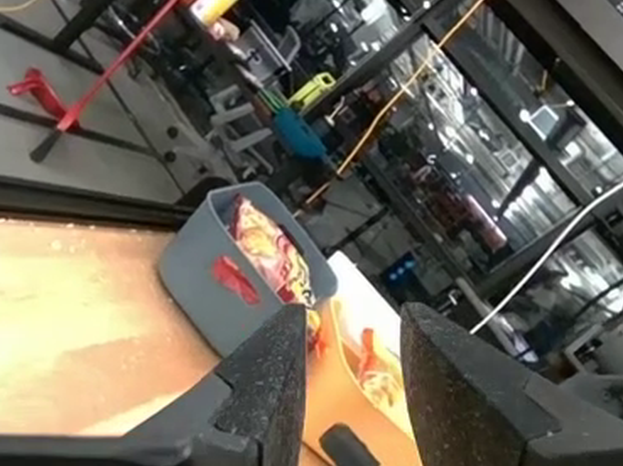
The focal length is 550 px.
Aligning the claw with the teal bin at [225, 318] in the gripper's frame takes 7.3 centimeters left and 16.9 centimeters down.
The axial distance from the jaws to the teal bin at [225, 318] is 30.4 centimeters.
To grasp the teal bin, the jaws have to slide left.
